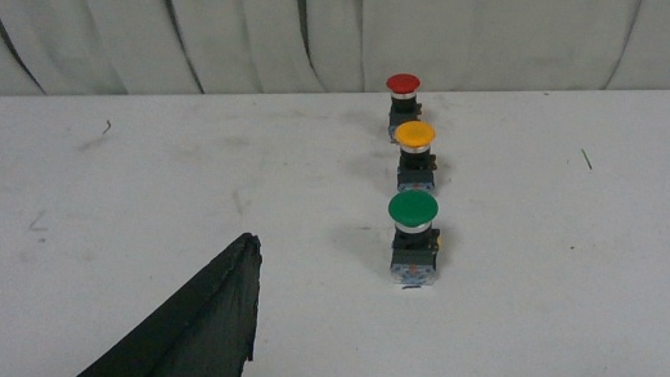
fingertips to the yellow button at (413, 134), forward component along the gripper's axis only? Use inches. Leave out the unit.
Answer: 13.1
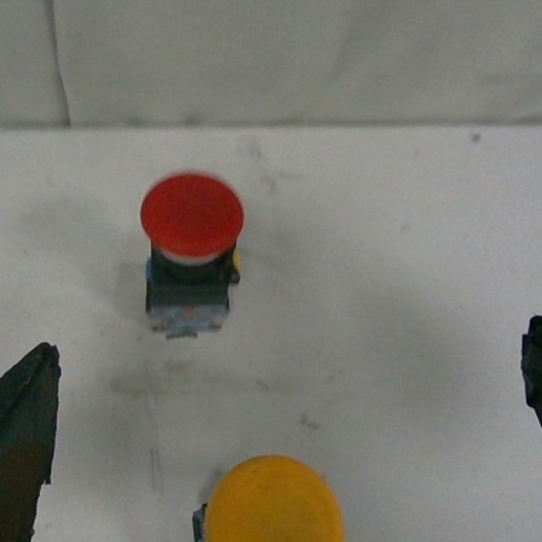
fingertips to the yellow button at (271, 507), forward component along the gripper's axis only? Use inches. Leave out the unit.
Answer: 0.7
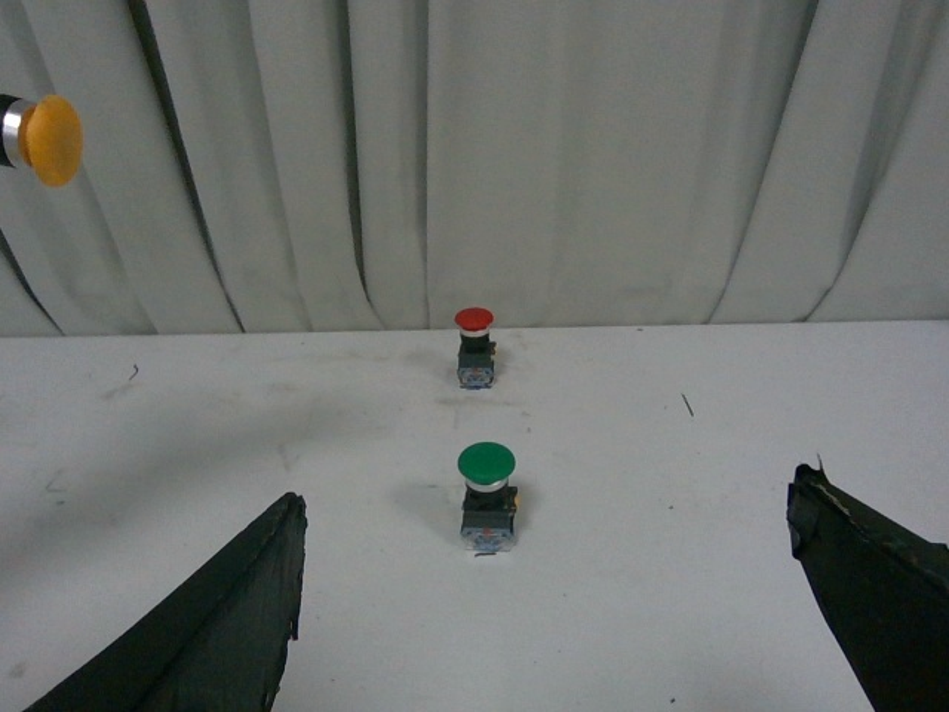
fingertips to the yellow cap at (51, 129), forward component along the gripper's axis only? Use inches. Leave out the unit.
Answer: 7.8
